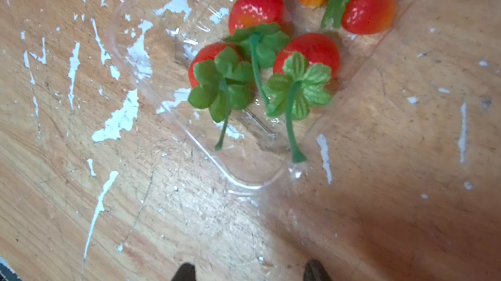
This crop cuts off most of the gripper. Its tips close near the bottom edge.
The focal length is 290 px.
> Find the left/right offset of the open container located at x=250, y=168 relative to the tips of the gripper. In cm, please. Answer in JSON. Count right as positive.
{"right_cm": -0.2}
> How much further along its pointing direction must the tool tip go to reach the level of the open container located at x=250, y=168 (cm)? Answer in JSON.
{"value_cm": 4.9}
